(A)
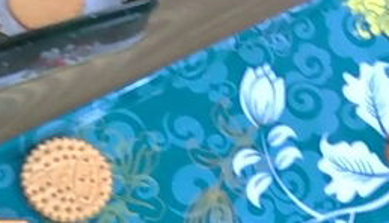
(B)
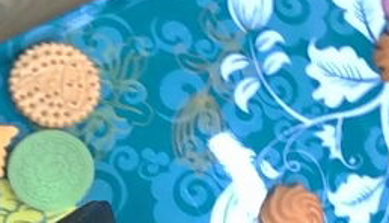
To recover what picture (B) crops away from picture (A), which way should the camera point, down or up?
up
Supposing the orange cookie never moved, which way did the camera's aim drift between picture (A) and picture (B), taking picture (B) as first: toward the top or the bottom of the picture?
the top
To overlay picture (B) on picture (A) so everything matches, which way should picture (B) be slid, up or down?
down
